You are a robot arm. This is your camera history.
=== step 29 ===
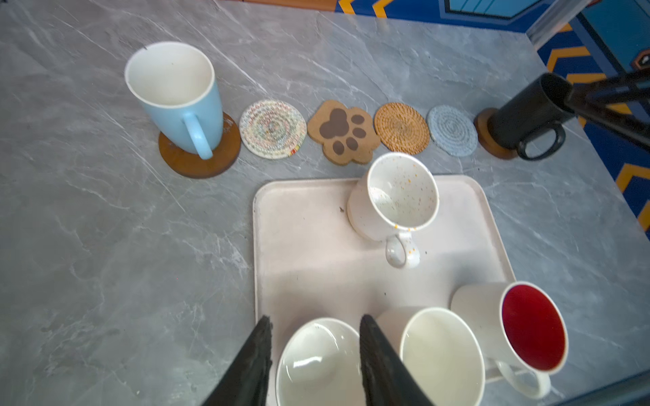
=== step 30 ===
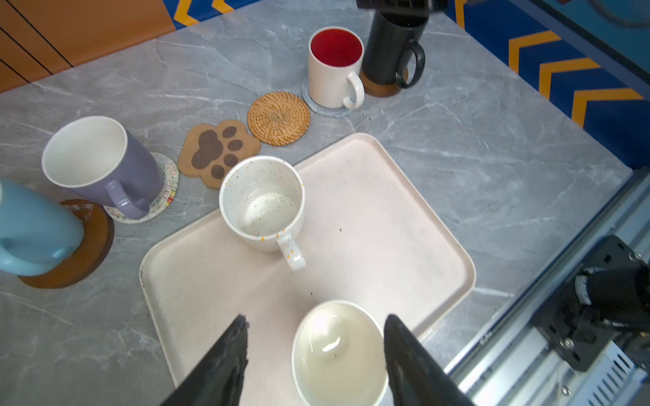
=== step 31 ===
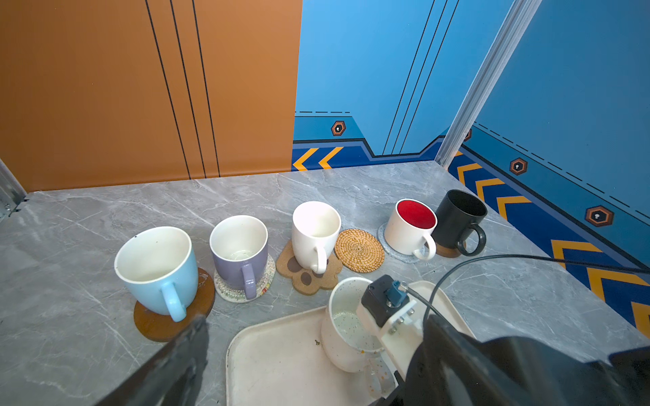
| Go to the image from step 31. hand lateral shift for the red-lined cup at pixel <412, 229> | right 19 cm |
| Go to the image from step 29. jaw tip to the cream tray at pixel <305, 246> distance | 22 cm |
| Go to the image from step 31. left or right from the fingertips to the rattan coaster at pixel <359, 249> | right |
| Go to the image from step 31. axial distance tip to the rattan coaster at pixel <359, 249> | 33 cm |
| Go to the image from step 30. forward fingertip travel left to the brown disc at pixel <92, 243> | 18 cm |
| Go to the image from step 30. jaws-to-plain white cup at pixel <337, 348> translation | right 3 cm; down 18 cm; forward 11 cm |
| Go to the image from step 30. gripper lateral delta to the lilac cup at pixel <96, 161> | left 29 cm |
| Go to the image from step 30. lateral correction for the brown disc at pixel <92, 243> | left |
